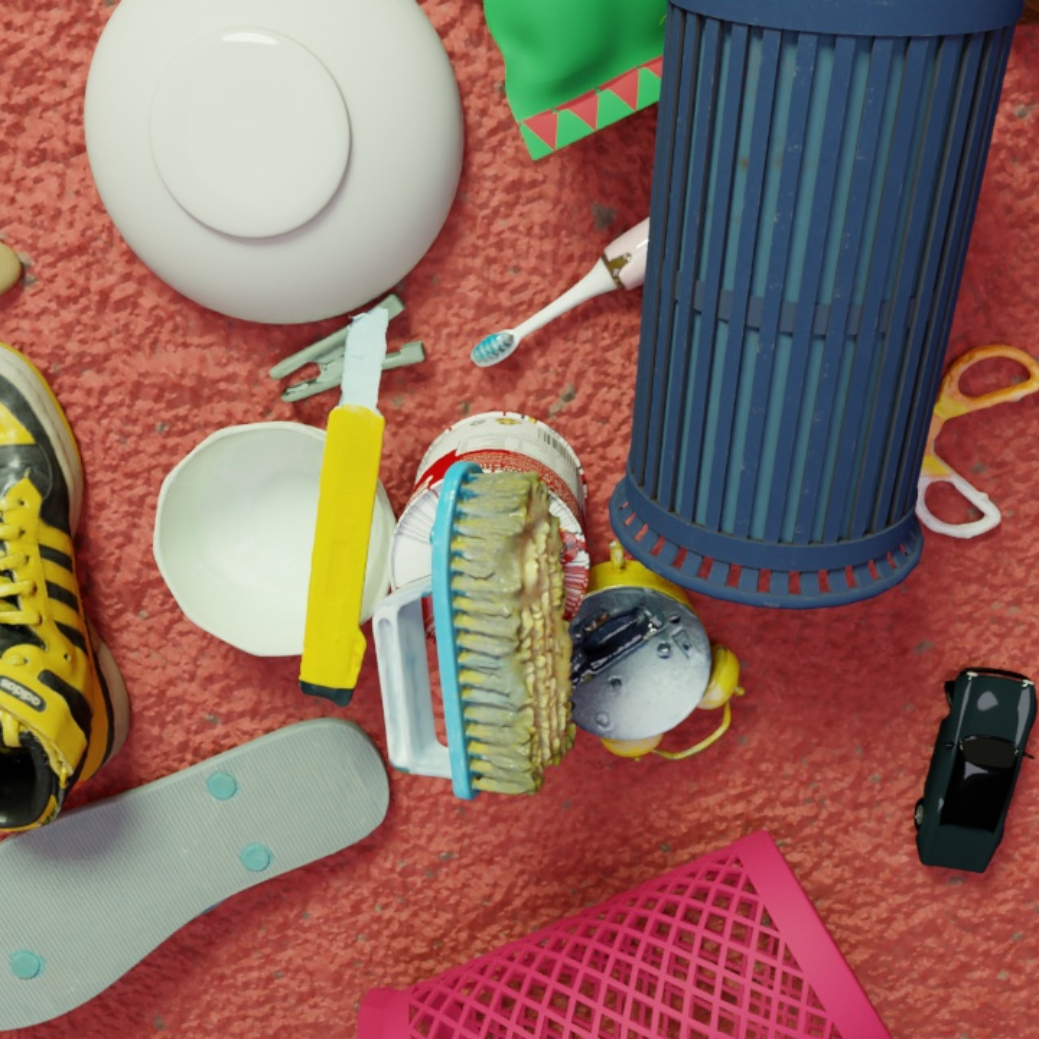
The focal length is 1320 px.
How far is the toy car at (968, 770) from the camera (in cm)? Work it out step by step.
Edges: (999, 669), (949, 868)
Real size across the line of sight: about 10.7 cm
Size in pixels = sqrt((999 - 949)^2 + (868 - 669)^2) = 205 px
Depth = focal length * real size / size in pixels = 1320 * 10.7 / 205 = 68.9 cm
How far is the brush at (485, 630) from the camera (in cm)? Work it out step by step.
Edges: (459, 462), (483, 792)
Real size across the line of sight: about 13.5 cm
Size in pixels = sqrt((483 - 459)^2 + (792 - 462)^2) = 331 px
Depth = focal length * real size / size in pixels = 1320 * 13.5 / 331 = 53.8 cm
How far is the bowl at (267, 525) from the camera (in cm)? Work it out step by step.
Edges: (152, 536), (391, 536)
Real size across the line of sight: about 11.8 cm
Size in pixels = 391 - 152 = 239 px
Depth = focal length * real size / size in pixels = 1320 * 11.8 / 239 = 65.2 cm
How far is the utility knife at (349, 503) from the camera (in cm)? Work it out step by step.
Edges: (367, 311), (329, 699)
Real size across the line of sight: about 17.8 cm
Size in pixels = sqrt((367 - 329)^2 + (699 - 311)^2) = 390 px
Depth = focal length * real size / size in pixels = 1320 * 17.8 / 390 = 60.2 cm
